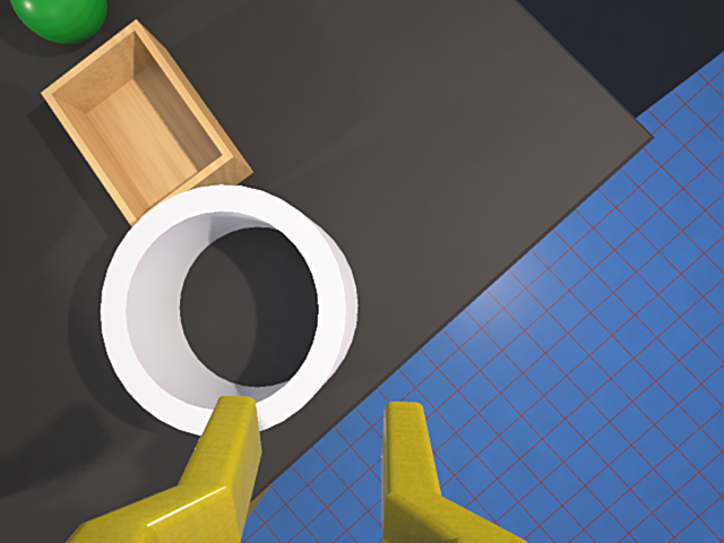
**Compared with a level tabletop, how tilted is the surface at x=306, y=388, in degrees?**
0

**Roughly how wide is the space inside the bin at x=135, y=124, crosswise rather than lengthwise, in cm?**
4.7

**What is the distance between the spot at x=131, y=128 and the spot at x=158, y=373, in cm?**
12.3

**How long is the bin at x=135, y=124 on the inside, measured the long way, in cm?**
6.9

